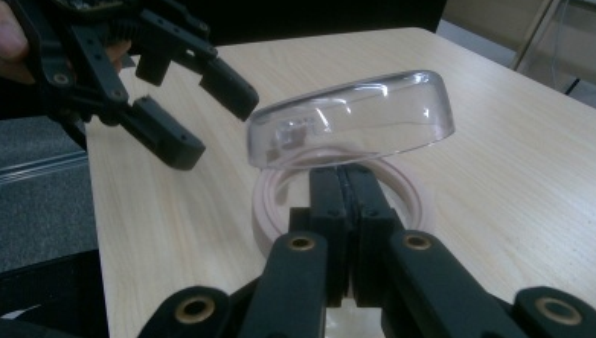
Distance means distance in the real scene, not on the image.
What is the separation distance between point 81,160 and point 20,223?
0.307 metres

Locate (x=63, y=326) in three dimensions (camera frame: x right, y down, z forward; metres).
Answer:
(-0.211, 0.142, 0.303)

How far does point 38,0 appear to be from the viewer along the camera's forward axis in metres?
0.168

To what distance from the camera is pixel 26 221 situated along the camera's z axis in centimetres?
104.8

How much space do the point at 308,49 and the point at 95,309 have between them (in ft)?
1.414

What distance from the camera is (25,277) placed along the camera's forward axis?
0.398 m

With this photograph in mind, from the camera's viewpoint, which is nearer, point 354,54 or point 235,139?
point 235,139

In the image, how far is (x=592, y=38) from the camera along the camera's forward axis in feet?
4.096

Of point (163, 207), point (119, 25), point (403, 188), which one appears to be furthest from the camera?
point (163, 207)

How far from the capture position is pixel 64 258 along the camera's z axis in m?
0.427

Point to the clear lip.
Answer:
(351, 121)

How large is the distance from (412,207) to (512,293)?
0.140 meters

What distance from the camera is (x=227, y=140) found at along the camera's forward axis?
327 mm

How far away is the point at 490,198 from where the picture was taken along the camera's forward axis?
29.0 cm

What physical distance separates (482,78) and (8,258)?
1.245 m

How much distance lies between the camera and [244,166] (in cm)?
30.1

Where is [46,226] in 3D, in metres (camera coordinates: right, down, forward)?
(-0.776, 0.176, 1.039)

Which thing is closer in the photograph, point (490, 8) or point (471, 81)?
point (471, 81)
